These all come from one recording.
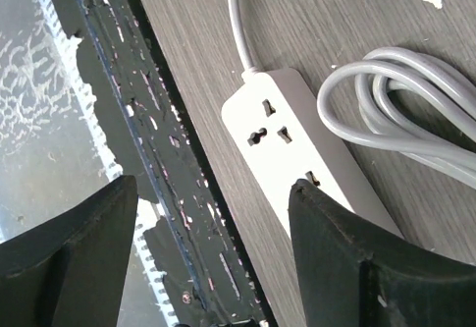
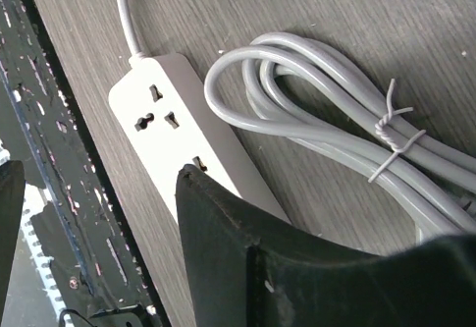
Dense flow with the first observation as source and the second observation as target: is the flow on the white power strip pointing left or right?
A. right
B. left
B
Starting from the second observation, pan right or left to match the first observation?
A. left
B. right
A
